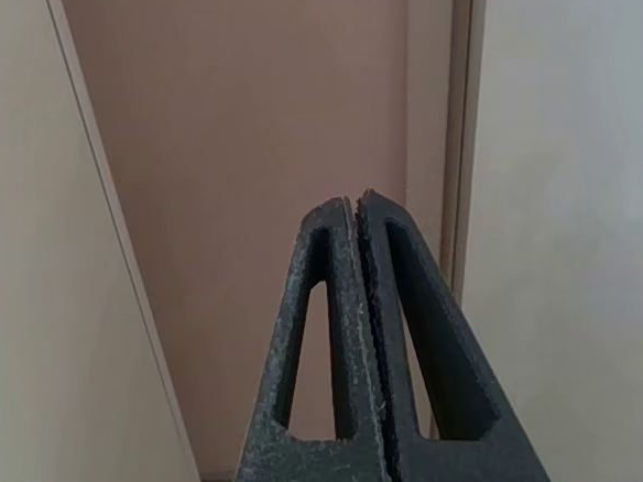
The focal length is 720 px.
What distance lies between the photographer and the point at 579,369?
0.783 meters

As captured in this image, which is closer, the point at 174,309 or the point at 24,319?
the point at 24,319

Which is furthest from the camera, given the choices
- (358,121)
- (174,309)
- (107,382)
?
(174,309)

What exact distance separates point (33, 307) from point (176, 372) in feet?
1.495

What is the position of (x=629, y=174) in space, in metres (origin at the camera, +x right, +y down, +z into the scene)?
(0.264, -0.057, 0.631)

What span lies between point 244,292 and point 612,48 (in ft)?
1.399

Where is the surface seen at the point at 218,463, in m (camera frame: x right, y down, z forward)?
(-0.142, 0.303, 0.966)

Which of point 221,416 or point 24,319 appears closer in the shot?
point 24,319

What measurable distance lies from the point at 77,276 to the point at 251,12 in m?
0.259

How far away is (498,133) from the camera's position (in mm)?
610

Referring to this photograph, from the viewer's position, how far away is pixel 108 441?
1.730 feet

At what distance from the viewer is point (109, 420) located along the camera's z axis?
53.8cm

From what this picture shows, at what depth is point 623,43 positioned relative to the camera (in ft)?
1.837

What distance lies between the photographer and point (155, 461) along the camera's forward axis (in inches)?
25.81

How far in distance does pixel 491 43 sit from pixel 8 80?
354 millimetres

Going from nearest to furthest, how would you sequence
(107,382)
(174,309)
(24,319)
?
(24,319) → (107,382) → (174,309)

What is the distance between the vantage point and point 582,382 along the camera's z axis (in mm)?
795

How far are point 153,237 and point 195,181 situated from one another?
0.086m

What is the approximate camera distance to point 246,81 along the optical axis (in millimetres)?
628

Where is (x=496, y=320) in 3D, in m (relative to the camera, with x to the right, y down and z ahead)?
(0.176, 0.081, 0.741)

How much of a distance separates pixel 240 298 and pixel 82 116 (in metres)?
0.310

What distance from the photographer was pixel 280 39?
0.603 metres
